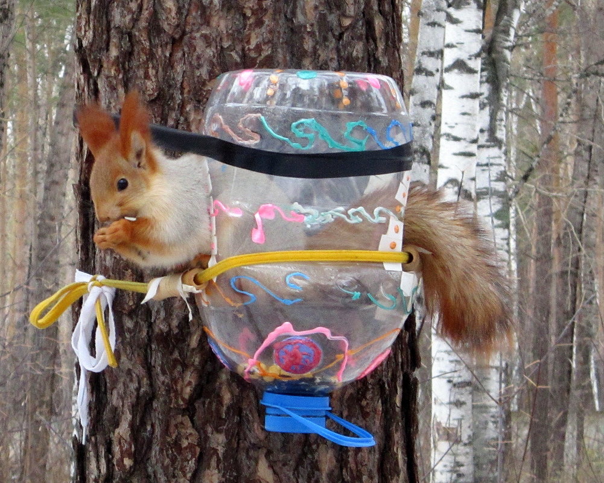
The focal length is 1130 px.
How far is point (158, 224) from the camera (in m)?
0.938
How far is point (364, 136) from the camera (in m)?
0.942
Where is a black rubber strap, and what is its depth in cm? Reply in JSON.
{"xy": [285, 159], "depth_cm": 90.3}
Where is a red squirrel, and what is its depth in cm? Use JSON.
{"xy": [183, 225], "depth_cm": 93.9}
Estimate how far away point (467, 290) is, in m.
0.975
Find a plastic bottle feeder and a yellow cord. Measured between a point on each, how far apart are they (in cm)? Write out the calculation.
Plastic bottle feeder: at (298, 211), depth: about 91.5 cm
Yellow cord: at (198, 277), depth: about 93.9 cm
Gap in the image plane: about 9.9 cm
Depth gap = 93.9 - 91.5 = 2.4 cm
Straight-line distance = sqrt(gap in the image plane^2 + depth gap^2) = sqrt(9.9^2 + 2.4^2) = 10.2 cm
